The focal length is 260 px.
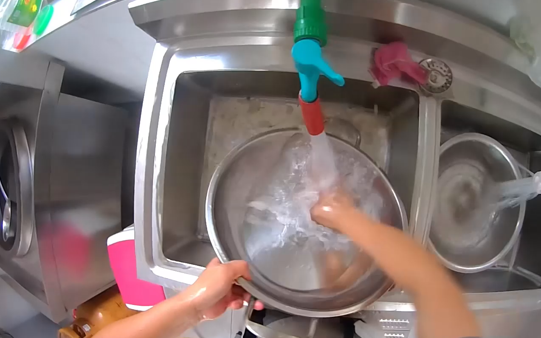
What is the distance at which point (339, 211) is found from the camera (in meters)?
0.45

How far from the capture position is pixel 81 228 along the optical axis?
61.5 cm

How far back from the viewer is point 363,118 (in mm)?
636

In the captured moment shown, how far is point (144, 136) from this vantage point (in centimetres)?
52.0

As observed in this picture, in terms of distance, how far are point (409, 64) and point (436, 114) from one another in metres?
0.11

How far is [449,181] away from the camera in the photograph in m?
0.60

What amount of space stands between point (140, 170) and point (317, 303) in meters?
0.44

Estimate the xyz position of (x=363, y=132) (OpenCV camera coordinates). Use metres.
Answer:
(0.236, -0.097, 0.634)

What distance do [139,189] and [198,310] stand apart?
0.34 meters

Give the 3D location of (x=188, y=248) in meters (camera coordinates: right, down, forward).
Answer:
(-0.181, 0.170, 0.529)

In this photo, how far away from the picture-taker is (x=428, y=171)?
0.44 m

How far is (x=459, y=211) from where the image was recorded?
58.2cm

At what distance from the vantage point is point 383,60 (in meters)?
0.42

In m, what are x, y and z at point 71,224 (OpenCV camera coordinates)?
(-0.618, 0.144, 0.618)

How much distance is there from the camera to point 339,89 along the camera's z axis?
2.040 feet
